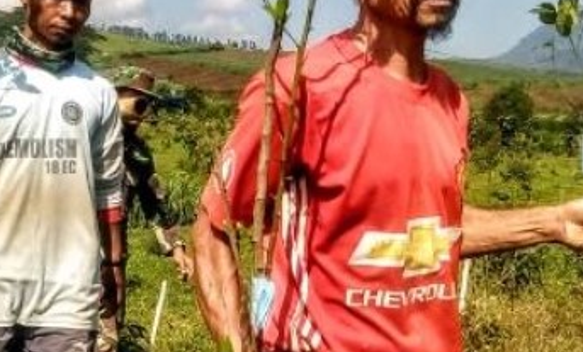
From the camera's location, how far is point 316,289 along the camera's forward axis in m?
2.42

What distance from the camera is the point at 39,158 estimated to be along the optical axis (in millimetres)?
3821

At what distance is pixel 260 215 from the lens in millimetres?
2058

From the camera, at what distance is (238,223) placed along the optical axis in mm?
2386

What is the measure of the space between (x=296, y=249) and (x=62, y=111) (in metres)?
1.72

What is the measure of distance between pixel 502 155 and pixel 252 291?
30.4m

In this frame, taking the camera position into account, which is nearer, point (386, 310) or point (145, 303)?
point (386, 310)

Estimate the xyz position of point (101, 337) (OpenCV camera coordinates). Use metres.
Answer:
(-0.93, 0.79, 5.30)

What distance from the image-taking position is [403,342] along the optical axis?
2.42 meters

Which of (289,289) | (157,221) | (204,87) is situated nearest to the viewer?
(289,289)

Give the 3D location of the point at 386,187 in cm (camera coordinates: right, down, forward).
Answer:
(21, 3, 240)

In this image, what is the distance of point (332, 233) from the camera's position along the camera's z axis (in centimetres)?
241

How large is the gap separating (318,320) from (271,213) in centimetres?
30

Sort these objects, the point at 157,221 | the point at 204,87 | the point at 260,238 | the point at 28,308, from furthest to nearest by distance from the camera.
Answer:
the point at 204,87 > the point at 157,221 > the point at 28,308 > the point at 260,238

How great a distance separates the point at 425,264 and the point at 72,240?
1750 mm

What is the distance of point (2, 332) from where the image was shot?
3.76 meters

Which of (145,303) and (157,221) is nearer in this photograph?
(157,221)

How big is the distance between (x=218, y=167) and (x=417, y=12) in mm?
577

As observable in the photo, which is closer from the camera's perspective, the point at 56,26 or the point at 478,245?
the point at 478,245

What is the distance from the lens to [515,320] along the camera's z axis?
8.31 metres

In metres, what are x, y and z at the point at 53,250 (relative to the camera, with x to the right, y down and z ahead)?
(-0.83, 0.26, 3.81)

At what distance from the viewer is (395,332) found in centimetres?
242

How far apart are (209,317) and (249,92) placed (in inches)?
19.5
